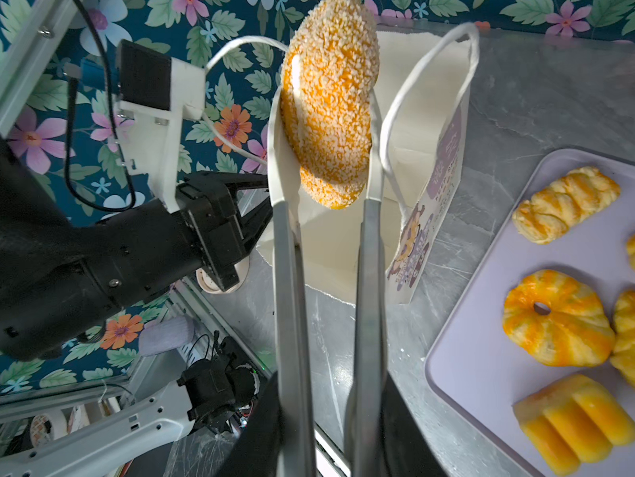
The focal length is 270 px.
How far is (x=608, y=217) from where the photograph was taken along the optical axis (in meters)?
0.334

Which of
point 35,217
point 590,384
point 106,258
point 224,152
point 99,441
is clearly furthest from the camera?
point 224,152

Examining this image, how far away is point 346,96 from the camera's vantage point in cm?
13.5

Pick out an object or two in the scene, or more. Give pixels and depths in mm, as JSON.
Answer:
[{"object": "seeded oval roll", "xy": [330, 103], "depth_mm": 137}]

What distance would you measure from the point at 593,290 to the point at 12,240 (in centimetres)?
50.4

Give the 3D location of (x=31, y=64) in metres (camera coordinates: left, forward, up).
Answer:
(0.361, 0.349, 0.206)

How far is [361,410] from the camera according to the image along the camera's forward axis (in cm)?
7.0

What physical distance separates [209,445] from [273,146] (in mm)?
623

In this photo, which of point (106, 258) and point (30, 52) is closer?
point (106, 258)

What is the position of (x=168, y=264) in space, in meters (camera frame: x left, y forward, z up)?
(0.098, 0.183, -0.016)

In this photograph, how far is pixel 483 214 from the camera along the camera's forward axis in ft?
1.335

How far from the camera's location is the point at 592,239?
0.338 meters

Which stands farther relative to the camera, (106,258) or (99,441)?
(99,441)

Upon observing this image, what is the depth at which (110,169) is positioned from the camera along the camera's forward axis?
1.612ft

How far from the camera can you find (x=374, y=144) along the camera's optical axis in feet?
0.431

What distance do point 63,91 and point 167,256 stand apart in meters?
0.414

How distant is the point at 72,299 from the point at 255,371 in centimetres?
42.7

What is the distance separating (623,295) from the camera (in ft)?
0.994
